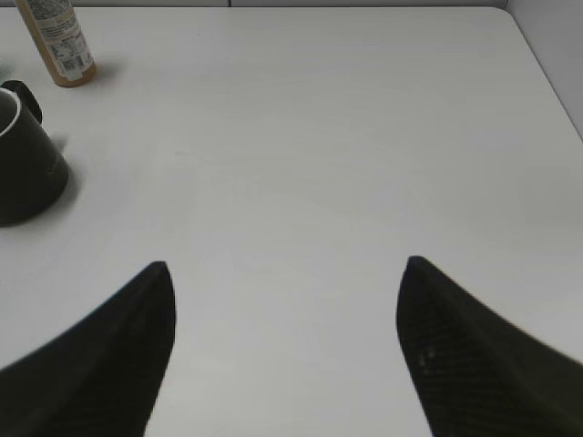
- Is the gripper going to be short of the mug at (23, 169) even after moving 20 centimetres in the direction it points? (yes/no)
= Yes.
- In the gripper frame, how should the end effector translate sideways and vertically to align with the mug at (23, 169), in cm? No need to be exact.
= 21 left, 5 down
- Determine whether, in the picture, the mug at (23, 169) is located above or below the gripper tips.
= Above.
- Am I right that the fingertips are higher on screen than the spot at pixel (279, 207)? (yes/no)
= No.
